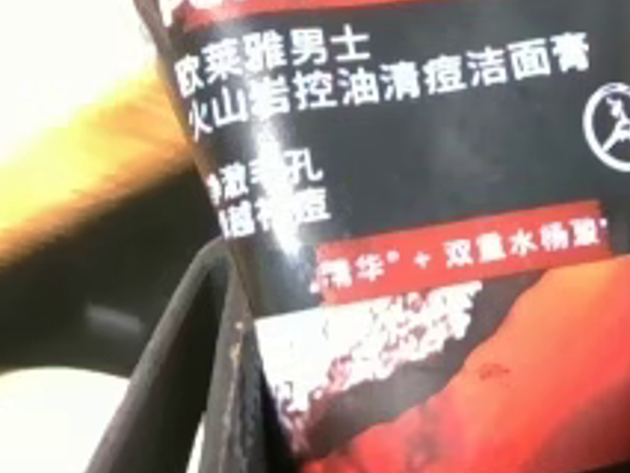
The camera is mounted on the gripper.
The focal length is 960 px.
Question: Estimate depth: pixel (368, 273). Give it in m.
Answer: 0.092 meters

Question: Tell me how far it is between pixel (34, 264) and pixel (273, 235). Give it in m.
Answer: 0.152 meters

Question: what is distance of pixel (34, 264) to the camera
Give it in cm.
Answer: 23.3 centimeters

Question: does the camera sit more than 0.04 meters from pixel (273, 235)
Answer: yes

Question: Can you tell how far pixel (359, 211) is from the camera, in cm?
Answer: 9.3 centimeters

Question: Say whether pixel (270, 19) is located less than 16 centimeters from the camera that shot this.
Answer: yes

